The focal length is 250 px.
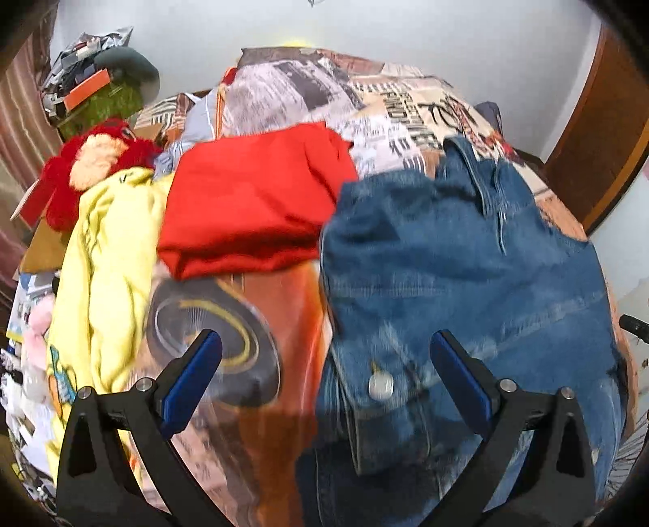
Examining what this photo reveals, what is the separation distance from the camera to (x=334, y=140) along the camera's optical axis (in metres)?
0.308

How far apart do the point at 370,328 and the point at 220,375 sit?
0.132 metres

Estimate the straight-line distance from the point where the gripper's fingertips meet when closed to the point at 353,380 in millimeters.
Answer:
57

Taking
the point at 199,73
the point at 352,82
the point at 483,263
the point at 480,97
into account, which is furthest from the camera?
the point at 480,97

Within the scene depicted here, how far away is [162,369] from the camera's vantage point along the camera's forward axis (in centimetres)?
16.7

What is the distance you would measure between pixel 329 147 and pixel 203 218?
0.553 ft

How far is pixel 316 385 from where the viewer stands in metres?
0.206

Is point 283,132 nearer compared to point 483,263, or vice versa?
point 483,263

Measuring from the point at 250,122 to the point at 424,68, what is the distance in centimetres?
129.0

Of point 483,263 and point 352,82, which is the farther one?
point 352,82

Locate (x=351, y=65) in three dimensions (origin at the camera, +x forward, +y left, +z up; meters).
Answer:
(0.533, -0.071, 0.543)

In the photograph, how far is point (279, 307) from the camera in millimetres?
241

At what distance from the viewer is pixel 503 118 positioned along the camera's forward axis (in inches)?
49.06

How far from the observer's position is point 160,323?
19.2cm

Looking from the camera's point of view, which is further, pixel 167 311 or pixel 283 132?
pixel 283 132

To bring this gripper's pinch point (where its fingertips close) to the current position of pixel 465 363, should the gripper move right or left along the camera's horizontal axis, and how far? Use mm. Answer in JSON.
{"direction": "right", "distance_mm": 52}

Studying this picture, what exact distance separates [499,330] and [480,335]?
0.020 m

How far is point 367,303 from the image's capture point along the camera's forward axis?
0.180 meters

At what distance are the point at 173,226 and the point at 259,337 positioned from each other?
5.47 inches

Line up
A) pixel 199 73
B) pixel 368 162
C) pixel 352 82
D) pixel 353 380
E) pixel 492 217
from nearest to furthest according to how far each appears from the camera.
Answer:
pixel 353 380
pixel 492 217
pixel 368 162
pixel 352 82
pixel 199 73

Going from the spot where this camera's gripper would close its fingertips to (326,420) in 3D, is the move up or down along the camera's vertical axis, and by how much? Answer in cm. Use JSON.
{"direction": "down", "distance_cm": 7.9}

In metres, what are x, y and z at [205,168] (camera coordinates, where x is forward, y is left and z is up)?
(0.270, 0.150, 0.116)

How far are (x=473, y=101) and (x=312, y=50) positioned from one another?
1.327 meters

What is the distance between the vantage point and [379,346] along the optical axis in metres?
0.165

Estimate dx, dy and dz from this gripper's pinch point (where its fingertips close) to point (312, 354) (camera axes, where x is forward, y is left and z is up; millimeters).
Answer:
(90, 12, -51)

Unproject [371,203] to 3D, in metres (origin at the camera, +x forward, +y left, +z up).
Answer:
(0.203, -0.039, 0.048)

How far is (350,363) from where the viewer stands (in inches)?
6.47
